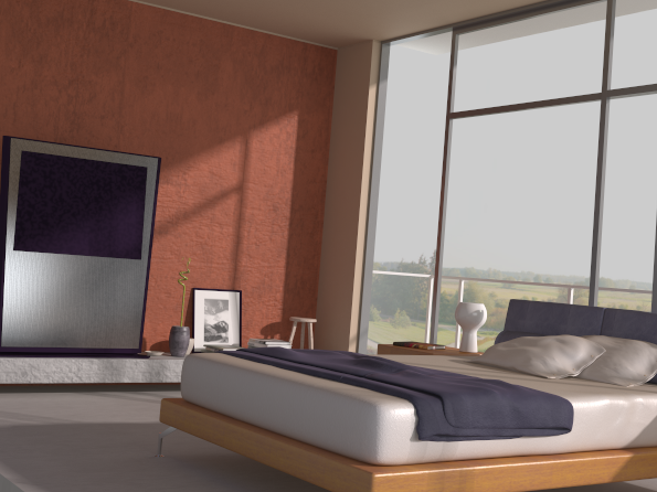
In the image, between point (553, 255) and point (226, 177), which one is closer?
point (226, 177)

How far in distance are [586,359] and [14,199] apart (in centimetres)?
427

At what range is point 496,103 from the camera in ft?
83.4

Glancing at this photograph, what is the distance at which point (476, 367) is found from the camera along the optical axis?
18.2ft

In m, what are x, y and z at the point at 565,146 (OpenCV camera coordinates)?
(6.21, -2.61, 25.16)

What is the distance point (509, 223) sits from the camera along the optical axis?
25275 mm

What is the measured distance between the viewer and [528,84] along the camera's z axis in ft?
83.1

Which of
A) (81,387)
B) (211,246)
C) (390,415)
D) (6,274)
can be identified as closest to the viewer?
(390,415)

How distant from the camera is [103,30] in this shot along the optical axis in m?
8.02

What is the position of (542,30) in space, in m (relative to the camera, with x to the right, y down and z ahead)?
(1.76, -1.78, 7.90)

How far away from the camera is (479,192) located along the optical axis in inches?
1000

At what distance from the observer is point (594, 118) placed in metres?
25.1

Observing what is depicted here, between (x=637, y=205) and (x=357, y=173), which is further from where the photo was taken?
(x=637, y=205)

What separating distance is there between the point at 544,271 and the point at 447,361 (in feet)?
65.2

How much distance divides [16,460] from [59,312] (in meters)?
2.47

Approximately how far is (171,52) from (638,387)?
5039 mm

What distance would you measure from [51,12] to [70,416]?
3.25 m

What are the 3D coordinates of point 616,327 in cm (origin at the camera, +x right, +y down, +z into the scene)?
(172, 49, 576)

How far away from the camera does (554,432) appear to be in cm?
432

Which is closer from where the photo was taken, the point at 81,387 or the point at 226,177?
the point at 81,387

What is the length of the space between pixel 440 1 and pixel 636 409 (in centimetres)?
383

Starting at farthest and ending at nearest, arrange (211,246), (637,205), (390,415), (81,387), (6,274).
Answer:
(637,205)
(211,246)
(81,387)
(6,274)
(390,415)

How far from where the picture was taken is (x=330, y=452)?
4103 mm
